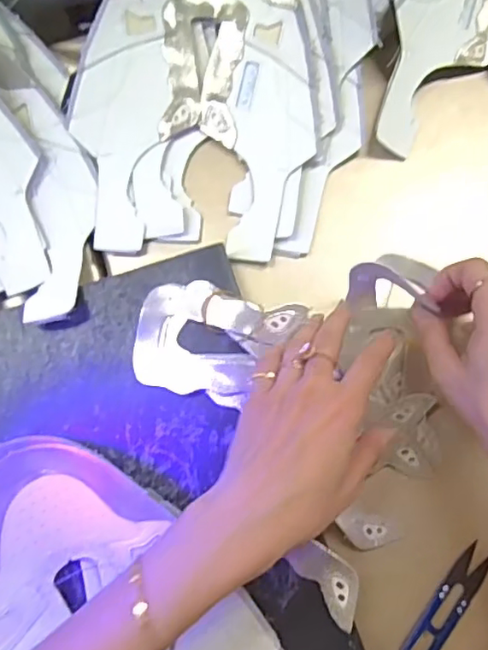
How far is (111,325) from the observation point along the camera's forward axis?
396 millimetres

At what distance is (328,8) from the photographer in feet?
1.366

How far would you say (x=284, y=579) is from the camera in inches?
13.83

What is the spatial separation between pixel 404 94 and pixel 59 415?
336mm

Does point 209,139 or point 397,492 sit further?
point 209,139

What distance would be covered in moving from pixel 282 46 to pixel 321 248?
0.151m

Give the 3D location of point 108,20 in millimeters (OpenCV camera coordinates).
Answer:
(-96, -222, 435)

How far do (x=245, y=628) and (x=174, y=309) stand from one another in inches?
7.93

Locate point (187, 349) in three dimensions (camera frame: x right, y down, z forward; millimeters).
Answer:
(-36, 17, 386)

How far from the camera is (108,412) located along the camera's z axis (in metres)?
0.381

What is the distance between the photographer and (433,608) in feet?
1.172

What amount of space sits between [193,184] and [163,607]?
287 millimetres

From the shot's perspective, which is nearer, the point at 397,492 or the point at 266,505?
the point at 266,505

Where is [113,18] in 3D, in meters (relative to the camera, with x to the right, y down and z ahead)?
(-0.093, -0.224, 0.435)

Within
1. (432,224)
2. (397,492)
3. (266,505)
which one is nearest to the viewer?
(266,505)

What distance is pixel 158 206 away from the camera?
16.82 inches

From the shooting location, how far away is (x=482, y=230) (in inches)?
16.37

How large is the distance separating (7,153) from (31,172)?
20 millimetres

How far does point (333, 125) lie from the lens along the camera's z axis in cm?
42.2

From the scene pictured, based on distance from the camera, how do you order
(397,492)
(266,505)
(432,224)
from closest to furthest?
1. (266,505)
2. (397,492)
3. (432,224)

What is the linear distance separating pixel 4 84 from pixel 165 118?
112mm

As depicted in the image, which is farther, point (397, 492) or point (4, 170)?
point (4, 170)

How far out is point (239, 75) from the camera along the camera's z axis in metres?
0.432
